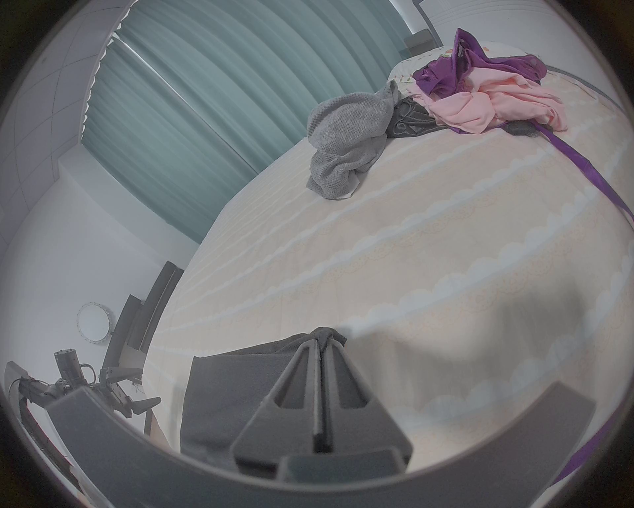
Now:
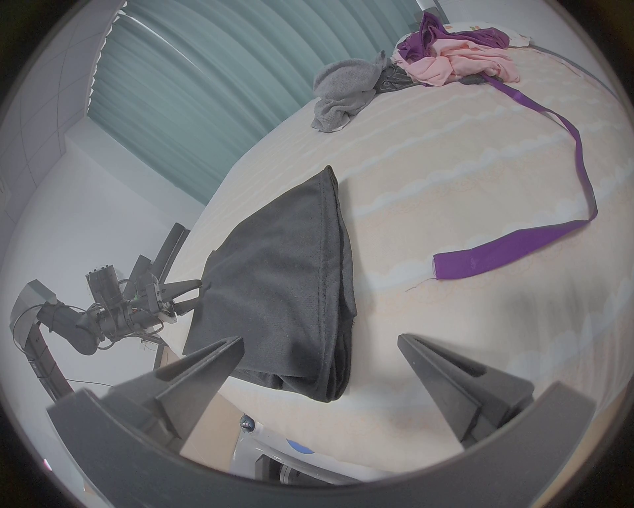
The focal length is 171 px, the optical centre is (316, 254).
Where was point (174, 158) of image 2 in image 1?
[165, 195]
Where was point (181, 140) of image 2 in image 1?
[172, 177]
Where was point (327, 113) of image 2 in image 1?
[330, 175]
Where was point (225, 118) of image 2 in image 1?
[215, 157]
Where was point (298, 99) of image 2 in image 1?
[289, 135]
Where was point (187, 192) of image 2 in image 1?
[180, 230]
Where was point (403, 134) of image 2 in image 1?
[463, 244]
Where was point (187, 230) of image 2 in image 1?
[179, 271]
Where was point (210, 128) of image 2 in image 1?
[201, 166]
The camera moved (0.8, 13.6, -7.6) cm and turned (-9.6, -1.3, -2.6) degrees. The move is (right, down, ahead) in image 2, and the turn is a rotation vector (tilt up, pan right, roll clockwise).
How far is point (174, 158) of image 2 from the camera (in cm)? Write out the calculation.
Match in image 1: (165, 195)
Lens distortion: too large to triangulate
Depth by eye ≈ 163.0 cm
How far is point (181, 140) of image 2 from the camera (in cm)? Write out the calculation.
Match in image 1: (172, 177)
Lens distortion: too large to triangulate
Depth by eye ≈ 143.2 cm
